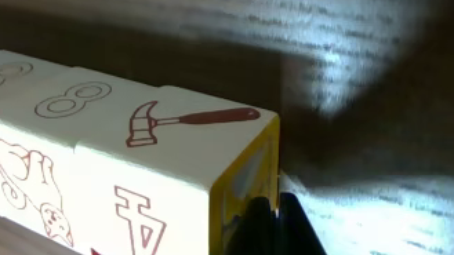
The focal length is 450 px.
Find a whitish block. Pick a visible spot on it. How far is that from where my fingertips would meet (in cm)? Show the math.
Where the fingertips would meet: pixel (262, 232), depth ≈ 9.5 cm
Whitish block: pixel (177, 166), depth ≈ 7.9 cm
Forward = object depth - fingertip depth = 7.9 - 9.5 = -1.6 cm
Right of the fingertips ≈ -1.5 cm
Down from the fingertips ≈ -1.8 cm
Distance = √(forward² + right² + down²) = √((-1.6)² + (-1.5)² + (-1.8)²) = 2.8 cm
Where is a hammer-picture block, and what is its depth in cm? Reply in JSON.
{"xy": [124, 166], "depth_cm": 8.1}
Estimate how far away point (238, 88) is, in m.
0.101
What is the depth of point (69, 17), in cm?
11.5
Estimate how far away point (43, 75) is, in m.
0.114
